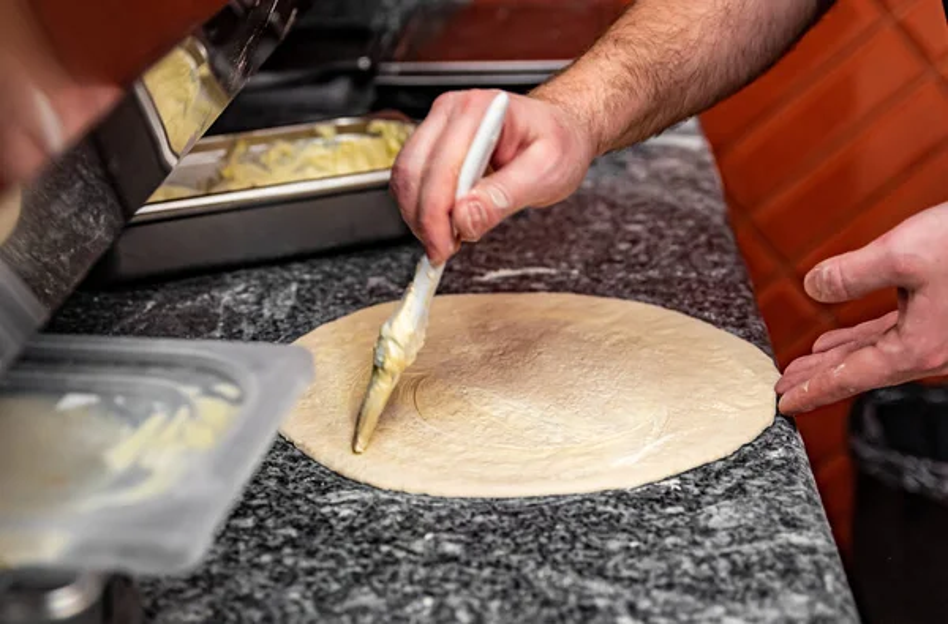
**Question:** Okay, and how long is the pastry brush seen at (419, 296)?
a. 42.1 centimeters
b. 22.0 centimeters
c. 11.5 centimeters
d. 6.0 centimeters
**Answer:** b.

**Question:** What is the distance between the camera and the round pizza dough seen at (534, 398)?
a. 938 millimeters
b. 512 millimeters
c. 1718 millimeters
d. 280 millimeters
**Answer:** a.

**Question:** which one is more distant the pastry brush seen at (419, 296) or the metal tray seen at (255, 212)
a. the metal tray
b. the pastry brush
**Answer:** a.

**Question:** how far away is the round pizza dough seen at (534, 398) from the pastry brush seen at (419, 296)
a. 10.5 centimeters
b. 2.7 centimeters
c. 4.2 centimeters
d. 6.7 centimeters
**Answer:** a.

